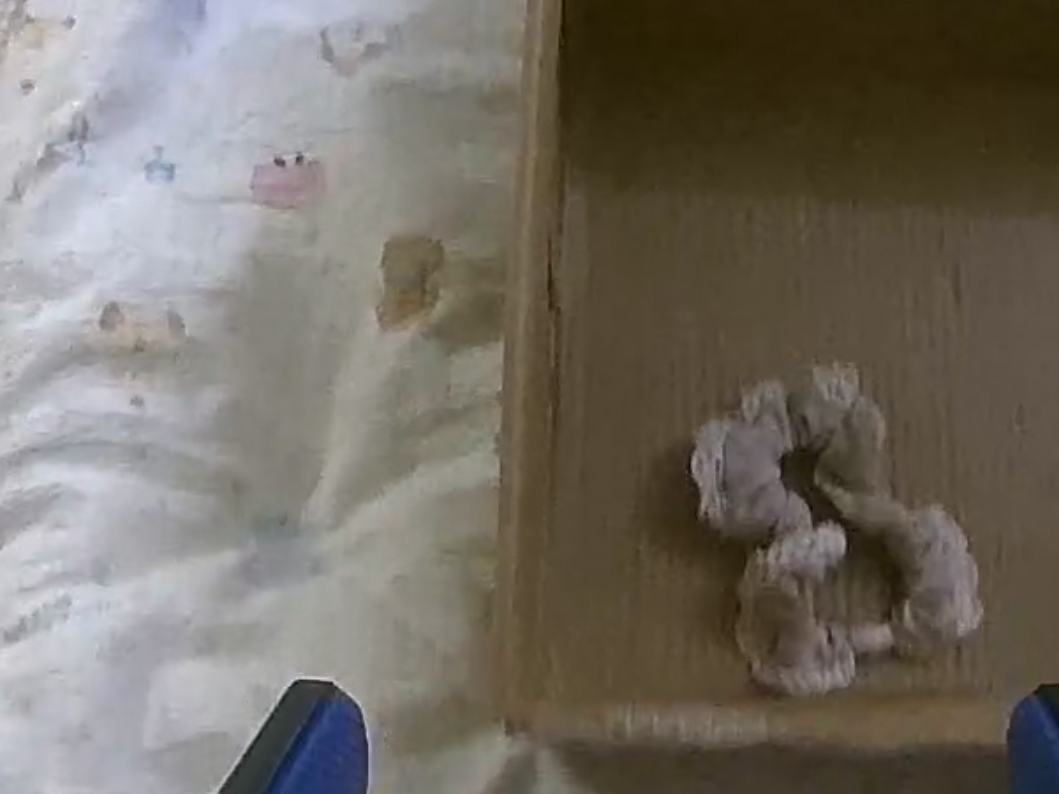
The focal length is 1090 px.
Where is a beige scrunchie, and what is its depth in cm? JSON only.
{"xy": [802, 650], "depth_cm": 24.9}
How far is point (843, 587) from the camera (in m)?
0.260
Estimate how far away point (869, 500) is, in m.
0.255
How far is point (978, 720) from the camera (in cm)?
16.5
